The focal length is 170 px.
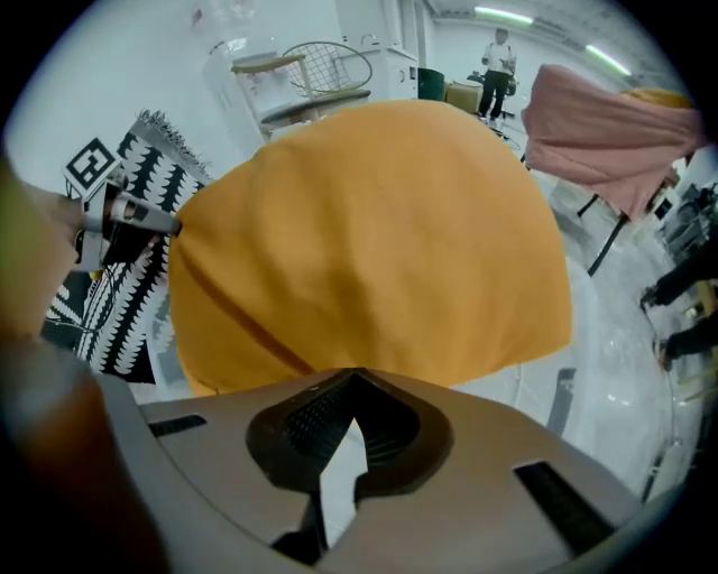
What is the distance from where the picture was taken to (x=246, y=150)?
0.691 m

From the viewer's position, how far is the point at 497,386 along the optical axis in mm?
305
